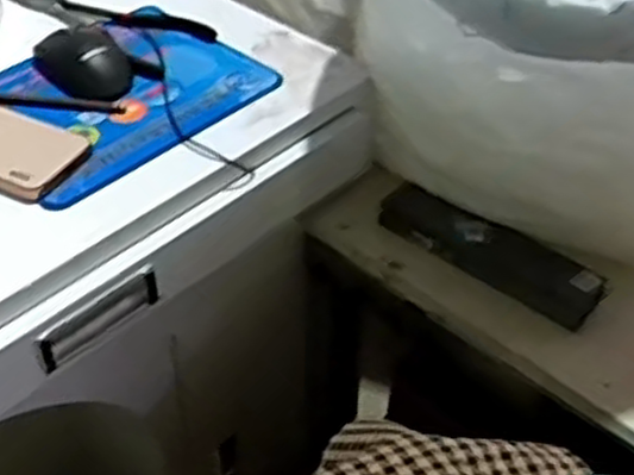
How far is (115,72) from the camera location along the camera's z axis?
77.0 centimetres

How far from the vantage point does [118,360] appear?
0.732 m

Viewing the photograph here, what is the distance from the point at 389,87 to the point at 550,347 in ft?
0.812

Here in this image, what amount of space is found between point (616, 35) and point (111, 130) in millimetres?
404

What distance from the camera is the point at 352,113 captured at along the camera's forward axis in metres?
0.792

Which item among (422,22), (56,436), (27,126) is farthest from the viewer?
(56,436)

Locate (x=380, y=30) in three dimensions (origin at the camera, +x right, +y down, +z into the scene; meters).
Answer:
(0.049, -0.161, 0.701)

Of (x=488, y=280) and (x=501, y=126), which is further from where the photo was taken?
(x=488, y=280)

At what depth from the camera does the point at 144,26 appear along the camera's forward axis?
0.849 meters

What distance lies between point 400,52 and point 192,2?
0.302 meters

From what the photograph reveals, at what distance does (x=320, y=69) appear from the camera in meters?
0.801

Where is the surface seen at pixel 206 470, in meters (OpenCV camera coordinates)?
(-0.116, 0.245, 0.940)

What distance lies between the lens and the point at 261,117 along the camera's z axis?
760 mm

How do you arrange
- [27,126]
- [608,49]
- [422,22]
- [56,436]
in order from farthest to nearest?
1. [56,436]
2. [27,126]
3. [422,22]
4. [608,49]

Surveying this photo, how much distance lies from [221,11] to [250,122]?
0.610 ft

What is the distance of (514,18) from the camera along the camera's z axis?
555mm

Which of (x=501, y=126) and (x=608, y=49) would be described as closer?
(x=608, y=49)

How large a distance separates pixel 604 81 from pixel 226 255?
39.6cm

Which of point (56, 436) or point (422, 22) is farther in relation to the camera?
point (56, 436)

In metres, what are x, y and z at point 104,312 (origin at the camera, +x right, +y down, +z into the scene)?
(-0.162, 0.057, 0.672)

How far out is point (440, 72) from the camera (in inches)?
25.55

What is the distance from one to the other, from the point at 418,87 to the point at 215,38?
0.242 meters

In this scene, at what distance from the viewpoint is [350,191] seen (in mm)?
848
